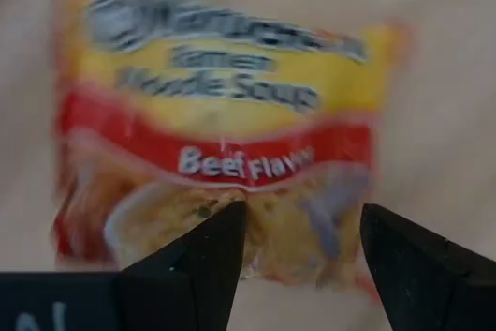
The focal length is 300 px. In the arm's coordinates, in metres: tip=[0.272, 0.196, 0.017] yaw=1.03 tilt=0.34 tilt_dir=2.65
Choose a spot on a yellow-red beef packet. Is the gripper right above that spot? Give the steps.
Yellow-red beef packet: pixel (224, 147)
Going straight down, the gripper lands at: (304, 210)
Offset right in the image ≈ -0.033 m
Offset up in the image ≈ 0.026 m
Image right, in the arm's axes = (cos(yaw), sin(yaw)) = (cos(1.03), sin(1.03)) = (0.515, 0.857)
Image up, in the arm's axes = (-sin(yaw), cos(yaw)) = (-0.857, 0.515)
Move = offset right × image right + offset up × image up = -0.033 × (0.515, 0.857) + 0.026 × (-0.857, 0.515) = (-0.039, -0.015) m
Target = tip + move = (0.272, 0.196) + (-0.039, -0.015) = (0.233, 0.181) m
Length of the move = √((-0.039)² + (-0.015)²) = 0.042 m
Lined up (within 0.02 m)? 0.042 ≥ 0.02, so no
